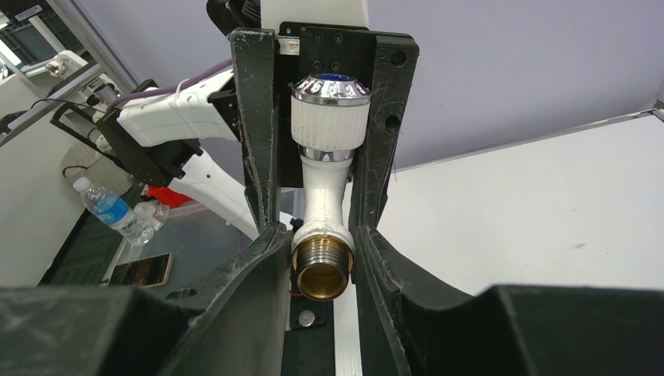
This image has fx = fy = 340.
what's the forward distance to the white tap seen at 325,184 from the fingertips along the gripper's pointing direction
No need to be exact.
2 cm.
